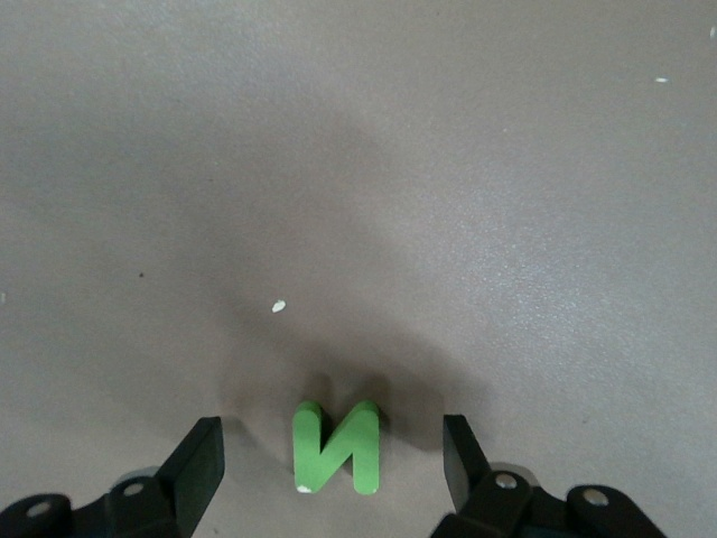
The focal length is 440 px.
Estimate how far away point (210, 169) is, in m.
0.142
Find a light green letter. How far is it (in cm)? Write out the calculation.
Pixel: (354, 439)
Edge pixels: (294, 447), (378, 447)
Size in pixels = 378 - 294 = 84 px
True size ~ 2.9 cm
Depth = focal length * true size / size in pixels = 440 * 2.9 / 84 = 15.2 cm
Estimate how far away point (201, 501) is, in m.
0.129
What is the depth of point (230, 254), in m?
0.146
